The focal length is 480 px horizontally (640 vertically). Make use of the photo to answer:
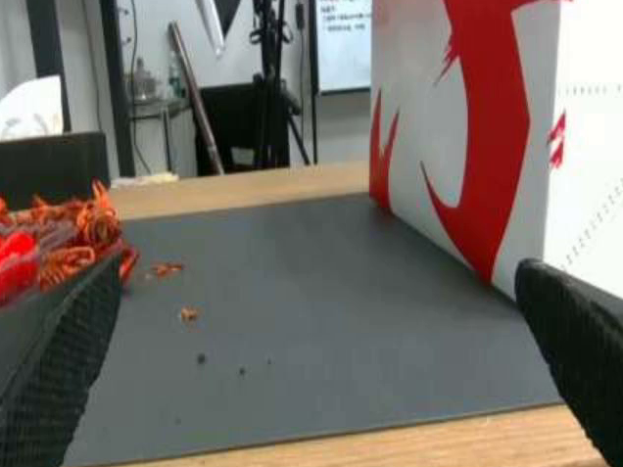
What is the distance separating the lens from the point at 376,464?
0.617 ft

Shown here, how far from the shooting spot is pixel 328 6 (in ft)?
8.478

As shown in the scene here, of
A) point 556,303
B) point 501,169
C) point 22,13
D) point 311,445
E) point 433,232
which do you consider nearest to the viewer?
point 556,303

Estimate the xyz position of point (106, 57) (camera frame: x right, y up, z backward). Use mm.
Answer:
(-558, 359, -1260)

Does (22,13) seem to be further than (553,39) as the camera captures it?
Yes

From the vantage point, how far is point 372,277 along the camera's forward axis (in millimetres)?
354

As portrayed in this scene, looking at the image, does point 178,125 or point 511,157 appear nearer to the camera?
point 511,157

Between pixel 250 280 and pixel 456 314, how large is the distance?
156mm

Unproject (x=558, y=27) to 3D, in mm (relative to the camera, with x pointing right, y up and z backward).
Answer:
(123, 77, -248)

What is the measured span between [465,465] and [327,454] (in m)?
0.053

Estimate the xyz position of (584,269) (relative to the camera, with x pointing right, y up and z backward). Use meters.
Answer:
(0.152, -0.016, -0.276)

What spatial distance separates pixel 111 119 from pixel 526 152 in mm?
1277

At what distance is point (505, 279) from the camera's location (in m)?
0.306

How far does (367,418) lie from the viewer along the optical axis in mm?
213

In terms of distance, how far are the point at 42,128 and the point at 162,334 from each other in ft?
1.785

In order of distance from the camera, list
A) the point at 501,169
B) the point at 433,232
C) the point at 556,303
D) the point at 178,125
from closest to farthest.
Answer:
the point at 556,303
the point at 501,169
the point at 433,232
the point at 178,125

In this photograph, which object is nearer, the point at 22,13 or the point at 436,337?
the point at 436,337

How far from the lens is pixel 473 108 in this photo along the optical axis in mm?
323

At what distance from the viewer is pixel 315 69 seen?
2.606 meters

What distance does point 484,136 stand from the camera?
0.315 meters

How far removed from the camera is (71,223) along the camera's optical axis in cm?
43.4

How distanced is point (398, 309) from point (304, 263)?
0.350 ft

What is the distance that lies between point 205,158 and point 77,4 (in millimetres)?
1668
